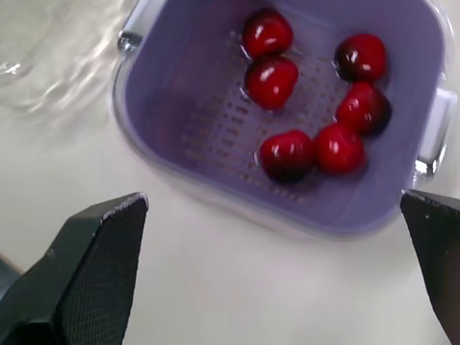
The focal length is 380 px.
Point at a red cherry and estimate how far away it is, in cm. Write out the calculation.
Position in the image: (267, 35)
Endpoints: (243, 37), (291, 27)
Apparent size = √((291 - 243)² + (37 - 27)²) = 49 px
Real size ≈ 3.0 cm
Distance from the camera = focal length × real size / apparent size = 380 × 3.0 / 49 = 23.3 cm
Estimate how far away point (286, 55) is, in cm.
24.5
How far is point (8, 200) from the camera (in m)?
0.231
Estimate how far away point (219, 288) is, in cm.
22.9
